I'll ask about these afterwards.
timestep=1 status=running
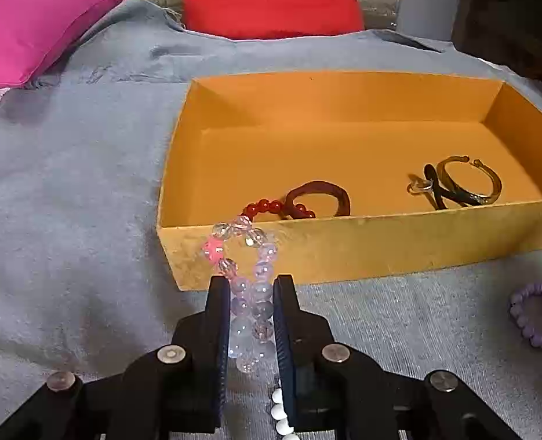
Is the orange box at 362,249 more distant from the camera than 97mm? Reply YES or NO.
YES
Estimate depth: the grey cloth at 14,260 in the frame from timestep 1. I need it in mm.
243
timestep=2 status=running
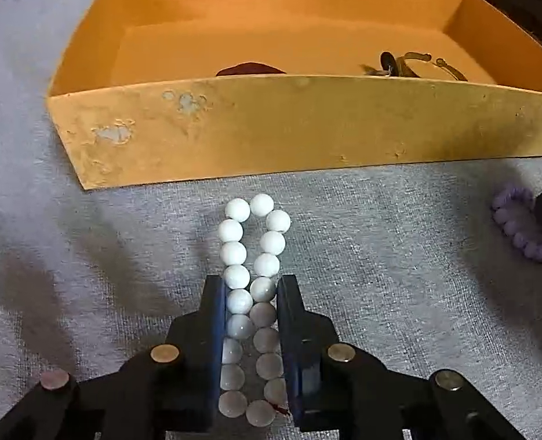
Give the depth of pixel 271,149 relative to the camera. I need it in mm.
170
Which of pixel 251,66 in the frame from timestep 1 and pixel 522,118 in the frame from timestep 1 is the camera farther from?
pixel 251,66 in the frame from timestep 1
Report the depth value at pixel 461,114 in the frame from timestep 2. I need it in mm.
170
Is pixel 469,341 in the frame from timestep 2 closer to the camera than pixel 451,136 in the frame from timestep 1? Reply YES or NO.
YES
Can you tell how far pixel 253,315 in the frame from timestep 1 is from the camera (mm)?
118
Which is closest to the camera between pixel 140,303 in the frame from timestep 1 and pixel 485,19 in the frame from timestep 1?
pixel 140,303 in the frame from timestep 1
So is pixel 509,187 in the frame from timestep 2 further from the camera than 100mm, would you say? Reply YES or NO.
YES
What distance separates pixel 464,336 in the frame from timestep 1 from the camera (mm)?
199
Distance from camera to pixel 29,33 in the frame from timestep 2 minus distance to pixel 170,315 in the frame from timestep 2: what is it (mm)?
128
